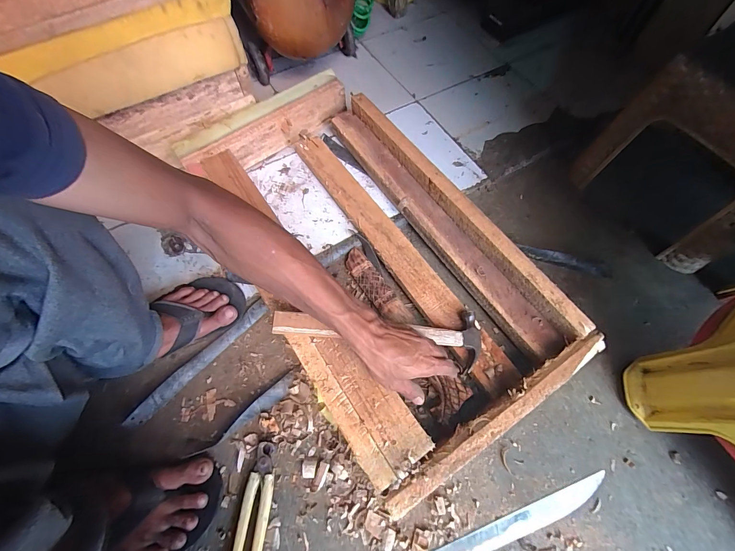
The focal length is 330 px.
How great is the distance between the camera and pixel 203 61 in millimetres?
570

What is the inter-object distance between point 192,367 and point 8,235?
39.8 centimetres

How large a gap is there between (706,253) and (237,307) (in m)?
0.826

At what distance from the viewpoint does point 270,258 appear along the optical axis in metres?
0.351

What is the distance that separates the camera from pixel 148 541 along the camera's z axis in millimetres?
438

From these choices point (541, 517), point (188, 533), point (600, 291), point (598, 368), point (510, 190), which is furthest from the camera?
point (510, 190)

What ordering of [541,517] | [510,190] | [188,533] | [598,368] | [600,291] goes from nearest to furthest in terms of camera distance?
[541,517] < [188,533] < [598,368] < [600,291] < [510,190]

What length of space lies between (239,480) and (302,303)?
315 millimetres

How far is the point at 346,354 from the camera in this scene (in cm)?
48.6

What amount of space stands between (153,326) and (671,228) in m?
0.930

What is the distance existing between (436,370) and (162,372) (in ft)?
1.538

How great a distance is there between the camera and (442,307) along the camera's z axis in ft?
1.846

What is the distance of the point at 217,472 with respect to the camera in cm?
48.6

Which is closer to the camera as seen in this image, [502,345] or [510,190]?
[502,345]

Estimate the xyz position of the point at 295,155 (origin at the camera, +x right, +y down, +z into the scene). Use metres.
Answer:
(-0.164, -0.272, 0.742)

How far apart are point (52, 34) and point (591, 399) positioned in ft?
3.219

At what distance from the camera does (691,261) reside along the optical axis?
0.588 metres

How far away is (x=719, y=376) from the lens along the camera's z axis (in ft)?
1.343

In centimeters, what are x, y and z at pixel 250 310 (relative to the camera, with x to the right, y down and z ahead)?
(-21.4, 6.4, 59.8)

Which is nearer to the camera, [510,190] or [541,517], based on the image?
[541,517]

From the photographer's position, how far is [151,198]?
0.278m

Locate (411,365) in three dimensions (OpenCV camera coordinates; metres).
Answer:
(0.054, 0.111, 0.404)

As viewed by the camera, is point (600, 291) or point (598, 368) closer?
point (598, 368)
